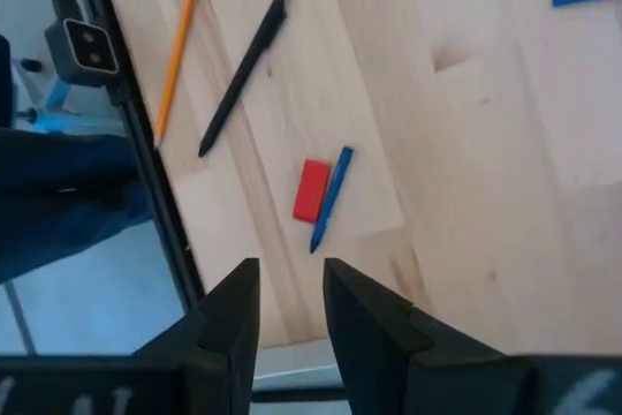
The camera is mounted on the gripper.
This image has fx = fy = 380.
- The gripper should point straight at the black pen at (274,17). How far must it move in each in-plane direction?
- Left by 0.1 centimetres, up by 8.9 centimetres
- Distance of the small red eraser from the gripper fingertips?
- Around 18.6 centimetres
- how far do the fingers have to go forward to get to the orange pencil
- Around 24.9 centimetres
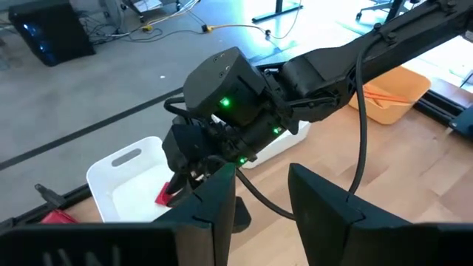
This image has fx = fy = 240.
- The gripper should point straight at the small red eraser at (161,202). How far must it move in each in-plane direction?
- Left by 15.5 centimetres, down by 21.3 centimetres
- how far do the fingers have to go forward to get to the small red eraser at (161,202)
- Around 27.8 centimetres
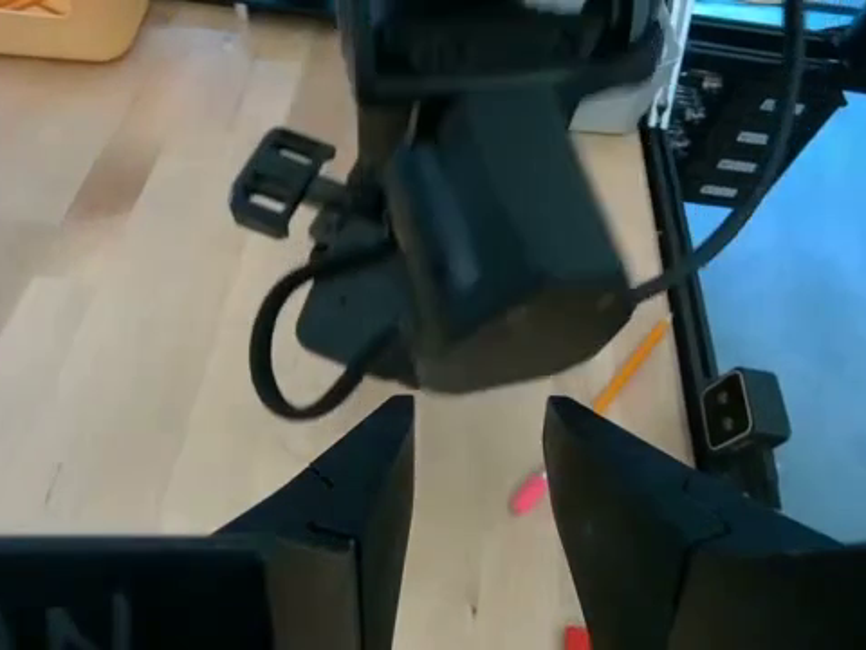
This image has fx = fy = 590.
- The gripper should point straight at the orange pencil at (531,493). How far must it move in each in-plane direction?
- Right by 5.4 centimetres, down by 16.3 centimetres
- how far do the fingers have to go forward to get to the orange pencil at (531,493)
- Around 21.0 centimetres
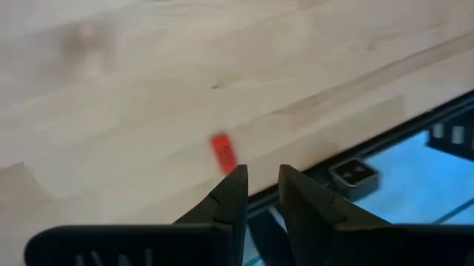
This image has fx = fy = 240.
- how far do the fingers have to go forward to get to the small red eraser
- Around 15.1 centimetres
